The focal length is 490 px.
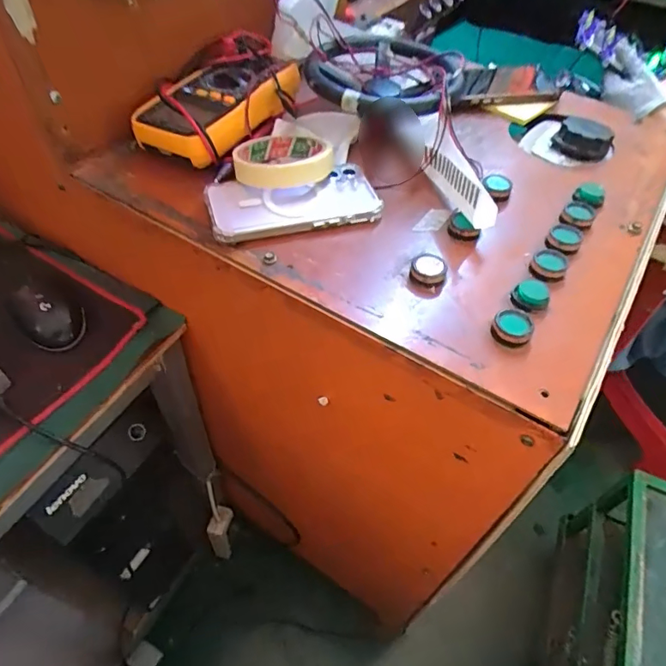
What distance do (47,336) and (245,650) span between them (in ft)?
2.503

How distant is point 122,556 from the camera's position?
29.28 inches

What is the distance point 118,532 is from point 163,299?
1.193 feet

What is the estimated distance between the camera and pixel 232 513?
0.940 metres

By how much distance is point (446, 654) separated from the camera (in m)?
0.992

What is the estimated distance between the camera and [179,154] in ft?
1.550

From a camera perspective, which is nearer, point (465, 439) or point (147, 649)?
point (465, 439)

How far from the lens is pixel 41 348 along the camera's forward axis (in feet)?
1.632

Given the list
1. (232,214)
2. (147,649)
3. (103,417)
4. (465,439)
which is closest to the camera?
(465,439)

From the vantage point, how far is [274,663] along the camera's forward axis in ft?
3.070

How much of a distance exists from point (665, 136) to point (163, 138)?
1.871 feet

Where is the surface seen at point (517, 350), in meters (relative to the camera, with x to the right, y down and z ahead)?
(0.136, 0.013, 0.362)

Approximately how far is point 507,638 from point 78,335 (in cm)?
97.2

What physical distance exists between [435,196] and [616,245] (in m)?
0.172

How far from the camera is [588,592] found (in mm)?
823

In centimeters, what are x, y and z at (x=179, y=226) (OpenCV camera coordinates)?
(-13.6, -9.5, 43.6)

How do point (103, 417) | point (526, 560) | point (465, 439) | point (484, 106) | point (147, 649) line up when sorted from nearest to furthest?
point (465, 439)
point (103, 417)
point (484, 106)
point (147, 649)
point (526, 560)

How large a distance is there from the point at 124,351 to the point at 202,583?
2.231ft

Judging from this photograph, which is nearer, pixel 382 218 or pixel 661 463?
pixel 382 218

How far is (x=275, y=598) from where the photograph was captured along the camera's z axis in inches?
38.52

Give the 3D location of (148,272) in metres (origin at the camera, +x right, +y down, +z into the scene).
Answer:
(-0.202, -0.066, 0.537)

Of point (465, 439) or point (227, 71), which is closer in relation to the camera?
point (465, 439)

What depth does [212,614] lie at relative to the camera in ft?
3.157
